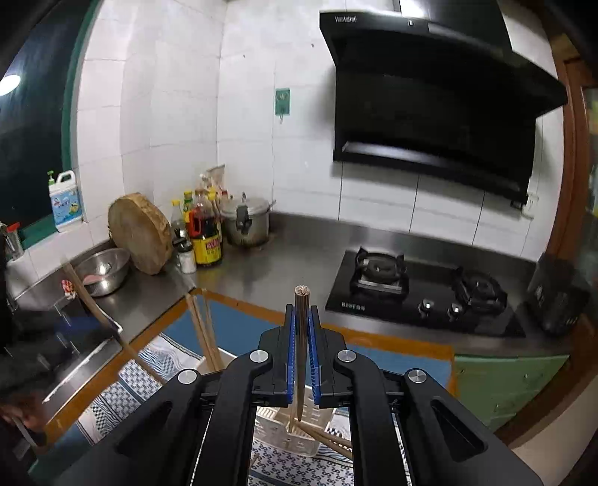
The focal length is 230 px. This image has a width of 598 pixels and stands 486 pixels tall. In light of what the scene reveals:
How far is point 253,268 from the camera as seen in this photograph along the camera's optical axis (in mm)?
849

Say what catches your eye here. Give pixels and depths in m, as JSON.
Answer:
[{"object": "white holder", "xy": [283, 429], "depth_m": 0.222}]

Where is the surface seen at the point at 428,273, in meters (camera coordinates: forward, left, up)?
(0.838, -0.536, -0.076)

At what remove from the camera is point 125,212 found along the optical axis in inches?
25.96

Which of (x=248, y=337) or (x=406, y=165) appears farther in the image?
(x=406, y=165)

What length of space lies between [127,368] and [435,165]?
1.15 meters

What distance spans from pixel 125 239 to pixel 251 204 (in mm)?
556

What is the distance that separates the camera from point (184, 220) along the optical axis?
2.828 ft

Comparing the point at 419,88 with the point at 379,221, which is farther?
the point at 379,221

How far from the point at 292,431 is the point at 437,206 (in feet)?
3.13

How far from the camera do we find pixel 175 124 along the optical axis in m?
0.75

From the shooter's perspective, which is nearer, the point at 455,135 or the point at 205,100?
the point at 455,135

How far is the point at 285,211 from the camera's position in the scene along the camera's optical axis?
1088 millimetres

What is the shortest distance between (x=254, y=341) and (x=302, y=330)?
1.413 ft

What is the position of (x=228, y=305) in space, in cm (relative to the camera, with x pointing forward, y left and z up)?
(63.5, 20.1, -14.8)

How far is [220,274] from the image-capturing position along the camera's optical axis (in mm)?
793

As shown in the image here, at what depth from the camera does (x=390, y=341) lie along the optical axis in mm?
515

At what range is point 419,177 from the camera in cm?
81.5
